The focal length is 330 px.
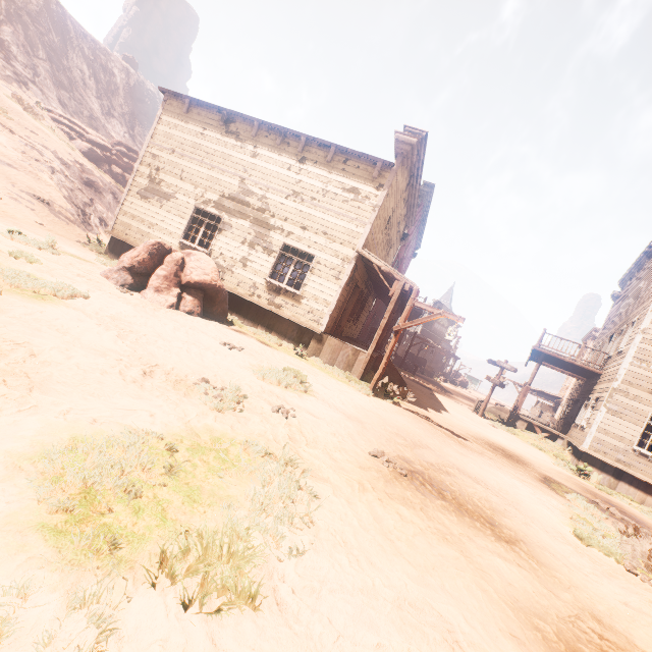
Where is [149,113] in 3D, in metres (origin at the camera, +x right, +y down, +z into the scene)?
(-35.41, -42.56, 65.31)

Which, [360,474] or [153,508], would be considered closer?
[153,508]

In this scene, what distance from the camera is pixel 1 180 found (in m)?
14.8

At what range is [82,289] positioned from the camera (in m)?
6.74

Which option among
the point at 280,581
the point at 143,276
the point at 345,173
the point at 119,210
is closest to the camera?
the point at 280,581

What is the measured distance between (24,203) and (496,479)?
2094 centimetres

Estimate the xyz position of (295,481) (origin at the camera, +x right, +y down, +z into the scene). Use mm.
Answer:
(-294, 1519, 3188)

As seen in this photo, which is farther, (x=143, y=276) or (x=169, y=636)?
(x=143, y=276)

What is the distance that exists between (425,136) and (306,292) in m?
7.02

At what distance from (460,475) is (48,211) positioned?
811 inches

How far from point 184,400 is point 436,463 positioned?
14.9ft

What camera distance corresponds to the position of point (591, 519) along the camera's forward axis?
672cm

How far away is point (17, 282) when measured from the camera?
525 cm

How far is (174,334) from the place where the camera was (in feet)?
21.4

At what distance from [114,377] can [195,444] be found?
141cm

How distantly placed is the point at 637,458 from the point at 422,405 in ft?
28.4

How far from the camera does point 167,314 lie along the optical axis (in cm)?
808

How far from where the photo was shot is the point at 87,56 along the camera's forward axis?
4925 cm

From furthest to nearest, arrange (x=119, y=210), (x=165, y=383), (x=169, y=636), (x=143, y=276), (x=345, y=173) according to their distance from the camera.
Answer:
(x=119, y=210) → (x=345, y=173) → (x=143, y=276) → (x=165, y=383) → (x=169, y=636)

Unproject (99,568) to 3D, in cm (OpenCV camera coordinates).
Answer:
(-112, 120, 162)

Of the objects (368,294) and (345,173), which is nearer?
(345,173)

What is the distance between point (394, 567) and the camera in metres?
2.60

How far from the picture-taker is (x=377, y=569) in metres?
2.51
